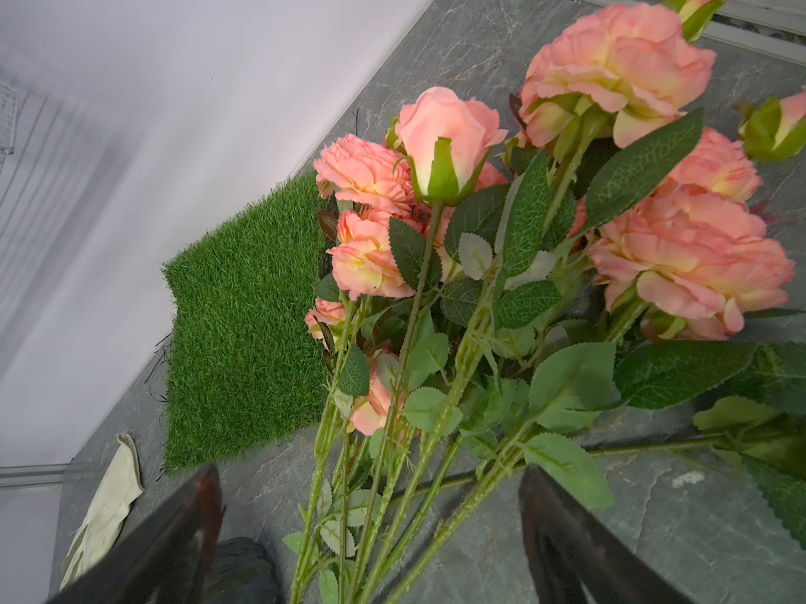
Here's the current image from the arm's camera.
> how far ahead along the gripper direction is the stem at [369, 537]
About 7.9 cm.
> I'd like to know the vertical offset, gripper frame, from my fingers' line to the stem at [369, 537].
15.9 cm down.
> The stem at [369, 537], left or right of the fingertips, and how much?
0.2 cm to the right.
